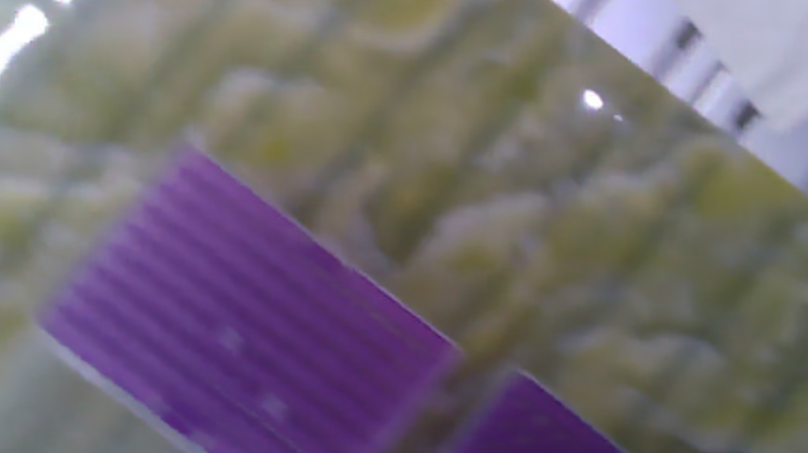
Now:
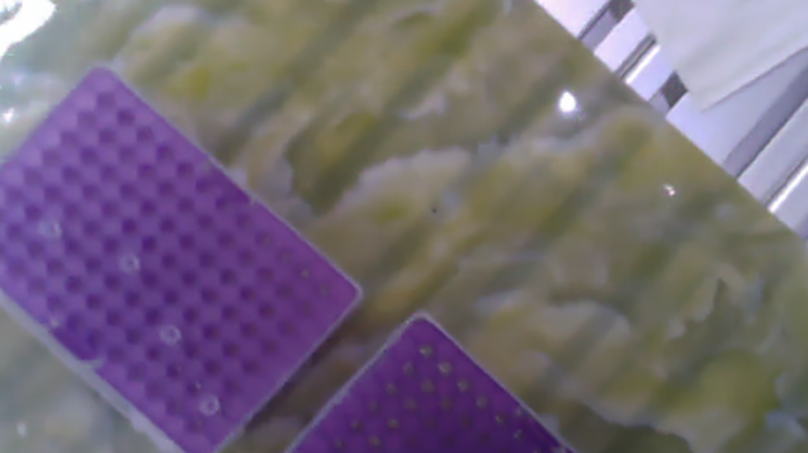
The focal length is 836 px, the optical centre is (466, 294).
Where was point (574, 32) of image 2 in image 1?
[643, 66]
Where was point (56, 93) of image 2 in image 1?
[138, 171]
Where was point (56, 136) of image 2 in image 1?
[143, 213]
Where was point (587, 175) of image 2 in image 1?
[663, 206]
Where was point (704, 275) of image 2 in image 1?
[789, 299]
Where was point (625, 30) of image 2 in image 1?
[692, 62]
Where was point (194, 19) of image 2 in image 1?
[265, 85]
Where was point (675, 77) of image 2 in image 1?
[746, 104]
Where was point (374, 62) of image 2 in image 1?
[442, 110]
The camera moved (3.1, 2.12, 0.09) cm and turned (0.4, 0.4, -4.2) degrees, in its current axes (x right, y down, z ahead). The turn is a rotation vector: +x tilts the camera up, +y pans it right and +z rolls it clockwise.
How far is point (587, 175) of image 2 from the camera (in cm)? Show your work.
Same point in image 1: (663, 206)
Lens distortion: small
Without the rotation = (663, 206) rotated by (-0.4, -0.4, 4.2) degrees = (662, 226)
Parallax in x = 662 - 587 = 75 px
Pixels from centre = 662 - 466 = 196 px
Depth = (focal length × move right - pixels from centre × move ahead) / parallax = (836 × 3.1 - 196 × 0.09) / 75 = (2591.6 - 17.64) / 75 = 2573.96 / 75 = 34.3 cm
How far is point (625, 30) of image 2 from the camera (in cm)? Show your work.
Same point in image 1: (692, 62)
Lens distortion: small
Without the rotation = (692, 62) rotated by (-0.4, -0.4, 4.2) degrees = (701, 86)
Parallax in x = 701 - 625 = 76 px
Pixels from centre = 701 - 466 = 235 px
Depth = (focal length × move right - pixels from centre × move ahead) / parallax = (836 × 3.1 - 235 × 0.09) / 76 = (2591.6 - 21.15) / 76 = 2570.45 / 76 = 33.8 cm
